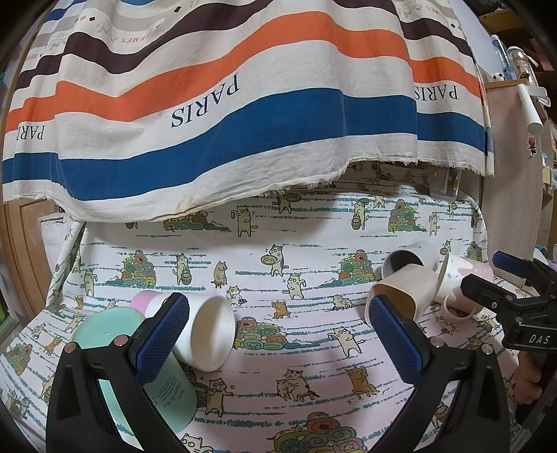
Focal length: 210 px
Q: please estimate depth for pixel (225,57)
Reply in plain English.
A: The z-distance from the camera to pixel (225,57) is 23.7 cm.
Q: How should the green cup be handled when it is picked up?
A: Grip its sides gently and evenly.
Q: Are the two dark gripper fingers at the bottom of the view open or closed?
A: The gripper is open, with its two fingers spread well apart.
Q: dist pixel (108,292) to pixel (148,161)? Reply in plain English.
A: Straight-line distance, pixel (108,292) to pixel (148,161): 25.1 cm.
Q: How much further from the camera does pixel (148,161) appear to be than the spot @ (313,366)? Reply in plain English.
A: Pixel (148,161) is farther from the camera than the spot @ (313,366) by 6.3 cm.
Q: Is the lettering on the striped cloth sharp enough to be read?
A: Yes, the lettering is clear enough to be read as "PARIS", although it appears upside down.
